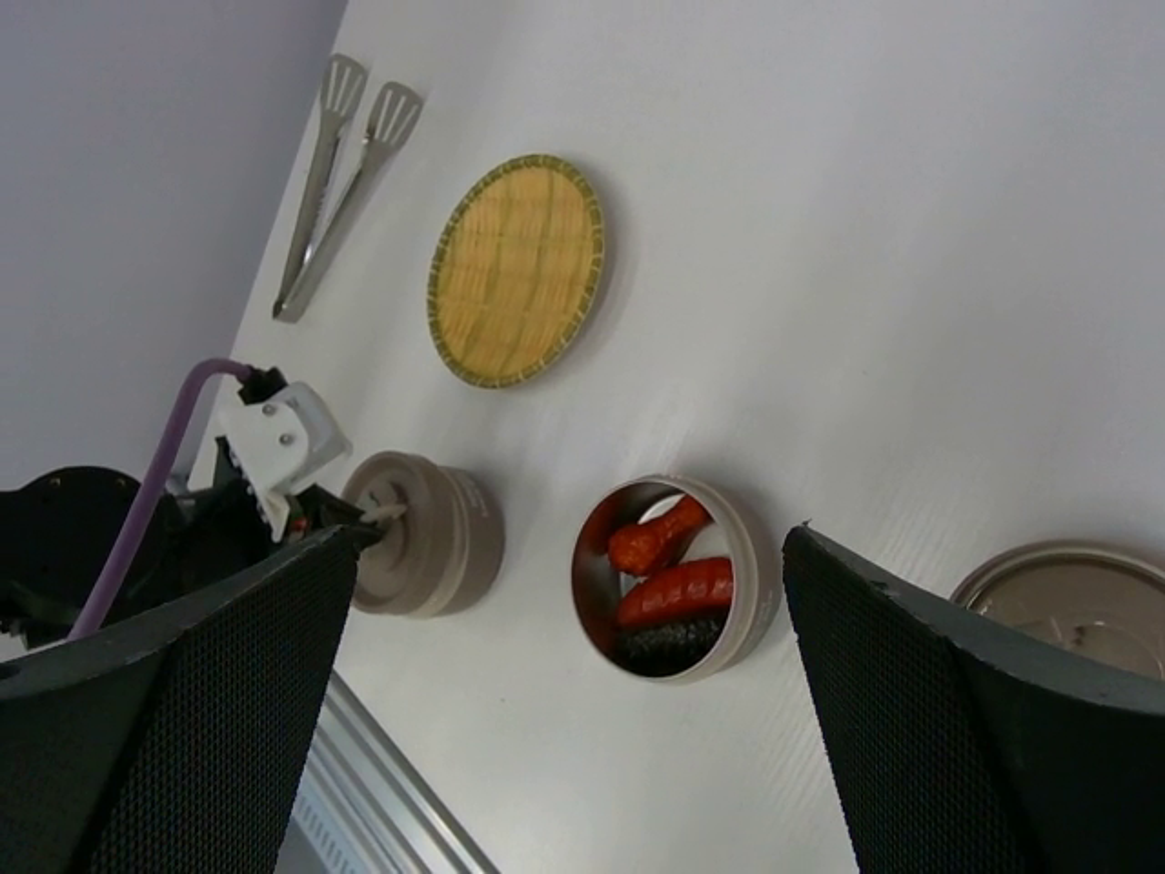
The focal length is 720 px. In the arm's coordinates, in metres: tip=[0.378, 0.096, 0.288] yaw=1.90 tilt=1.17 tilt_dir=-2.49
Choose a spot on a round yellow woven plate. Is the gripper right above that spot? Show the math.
Round yellow woven plate: pixel (516, 268)
Going straight down, the gripper lands at: (886, 564)
Gap right in the picture ≈ -0.252 m
Gap up in the picture ≈ 0.228 m
Picture right, in the arm's axes = (cos(yaw), sin(yaw)) = (cos(1.90), sin(1.90)) = (-0.323, 0.946)
Picture up, in the arm's axes = (-sin(yaw), cos(yaw)) = (-0.946, -0.323)
Move = gap right × picture right + gap up × picture up = -0.252 × (-0.323, 0.946) + 0.228 × (-0.946, -0.323) = (-0.134, -0.312) m
New position = tip + move = (0.378, 0.096) + (-0.134, -0.312) = (0.244, -0.216) m
Distance to move = √((-0.134)² + (-0.312)²) = 0.340 m
Lined up (within 0.02 m)? 0.340 ≥ 0.02, so no
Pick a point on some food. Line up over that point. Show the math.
Food: pixel (645, 547)
Going straight down, the gripper lands at: (886, 564)
Gap right in the picture ≈ -0.126 m
Gap up in the picture ≈ 0.011 m
Picture right, in the arm's axes = (cos(yaw), sin(yaw)) = (cos(1.90), sin(1.90)) = (-0.323, 0.946)
Picture up, in the arm's axes = (-sin(yaw), cos(yaw)) = (-0.946, -0.323)
Move = gap right × picture right + gap up × picture up = -0.126 × (-0.323, 0.946) + 0.011 × (-0.946, -0.323) = (0.030, -0.123) m
New position = tip + move = (0.378, 0.096) + (0.030, -0.123) = (0.408, -0.027) m
Distance to move = √(0.030² + (-0.123)²) = 0.127 m
Lined up already (within 0.02 m)? 0.127 ≥ 0.02, so no
